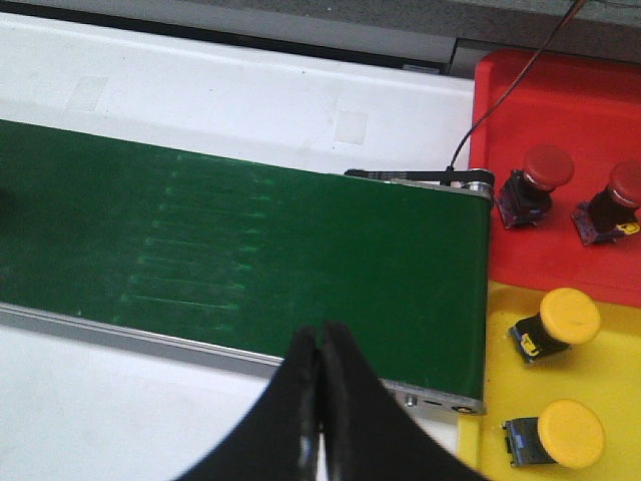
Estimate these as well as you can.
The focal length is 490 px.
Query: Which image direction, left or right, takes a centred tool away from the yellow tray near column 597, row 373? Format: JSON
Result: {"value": "left"}
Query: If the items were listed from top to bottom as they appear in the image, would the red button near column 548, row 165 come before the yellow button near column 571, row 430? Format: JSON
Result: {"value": "yes"}
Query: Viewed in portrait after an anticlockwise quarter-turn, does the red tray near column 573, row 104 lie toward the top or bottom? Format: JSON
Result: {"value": "top"}
